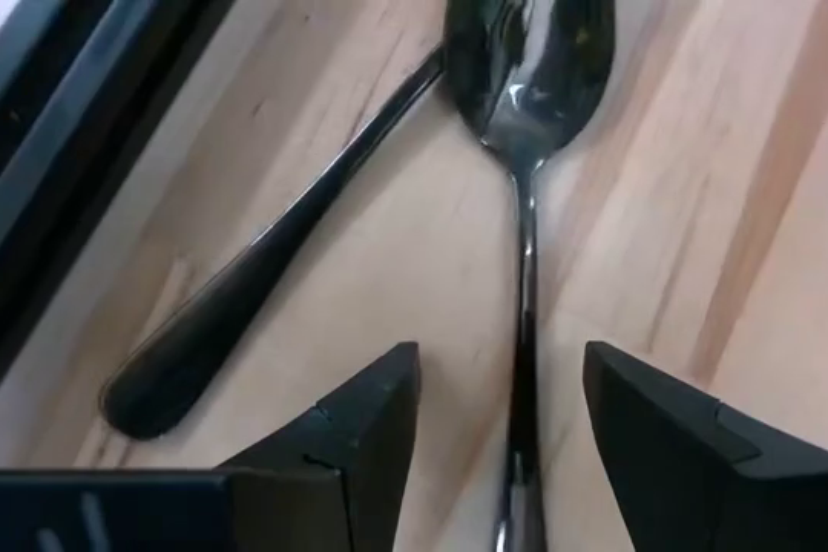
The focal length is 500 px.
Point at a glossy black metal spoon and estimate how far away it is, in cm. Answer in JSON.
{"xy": [161, 381], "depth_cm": 9.6}
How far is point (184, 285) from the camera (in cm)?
9.9
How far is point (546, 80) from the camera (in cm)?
10.4
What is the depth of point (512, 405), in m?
0.105
